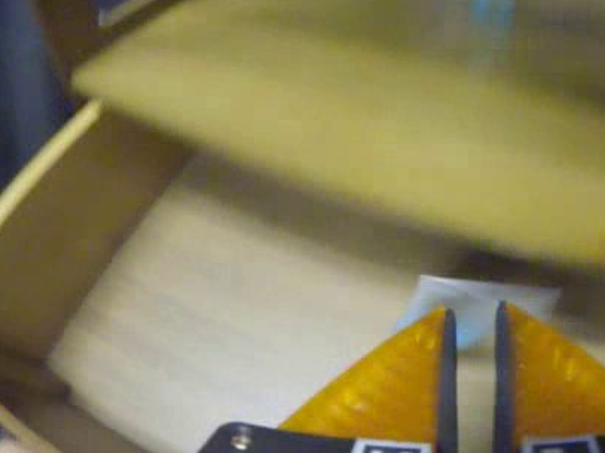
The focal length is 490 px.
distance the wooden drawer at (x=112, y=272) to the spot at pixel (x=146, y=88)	16.6 centimeters
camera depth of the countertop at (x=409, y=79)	24.8 centimeters
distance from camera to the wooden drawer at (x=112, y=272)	35.8 centimeters
